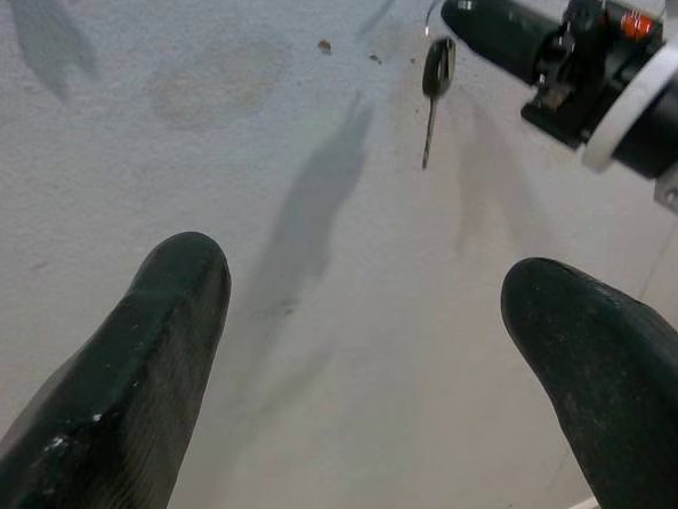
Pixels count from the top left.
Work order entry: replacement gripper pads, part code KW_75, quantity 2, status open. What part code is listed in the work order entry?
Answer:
KW_75
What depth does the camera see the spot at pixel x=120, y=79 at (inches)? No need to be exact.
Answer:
The camera is separated from the spot at pixel x=120, y=79 by 10 in.
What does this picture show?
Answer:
It shows two dark gripper fingers in front of a pale surface, with a small key-like object and part of a black mechanical device near the top right.
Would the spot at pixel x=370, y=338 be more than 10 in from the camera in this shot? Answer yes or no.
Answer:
Yes.
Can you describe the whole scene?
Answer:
Two dark, rounded gripper fingers reach in from the lower left and lower right over a pale, slightly stained surface with soft shadows on it. Near the top, a small key-like object with a dark head and a thin metal shaft points downward. Beside it, at the upper right, is part of a black device with a white ring and a small orange-red spot.
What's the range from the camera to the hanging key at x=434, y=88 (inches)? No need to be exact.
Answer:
The range from the camera to the hanging key at x=434, y=88 is 12 in.
